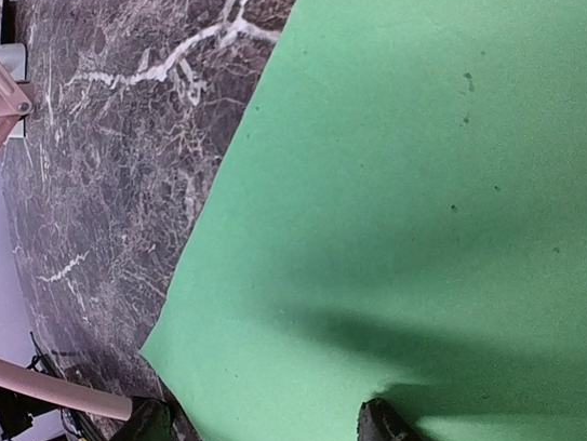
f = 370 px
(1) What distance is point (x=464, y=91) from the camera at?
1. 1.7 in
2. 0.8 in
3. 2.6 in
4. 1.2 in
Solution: 3
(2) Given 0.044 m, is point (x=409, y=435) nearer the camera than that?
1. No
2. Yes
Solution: 1
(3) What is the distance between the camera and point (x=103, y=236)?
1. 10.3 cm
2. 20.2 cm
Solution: 2
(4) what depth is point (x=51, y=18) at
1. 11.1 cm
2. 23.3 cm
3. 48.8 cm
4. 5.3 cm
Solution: 2
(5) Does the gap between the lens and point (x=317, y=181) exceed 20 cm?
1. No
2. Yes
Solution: 1
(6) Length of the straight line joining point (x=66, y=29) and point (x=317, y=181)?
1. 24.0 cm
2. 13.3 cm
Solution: 1
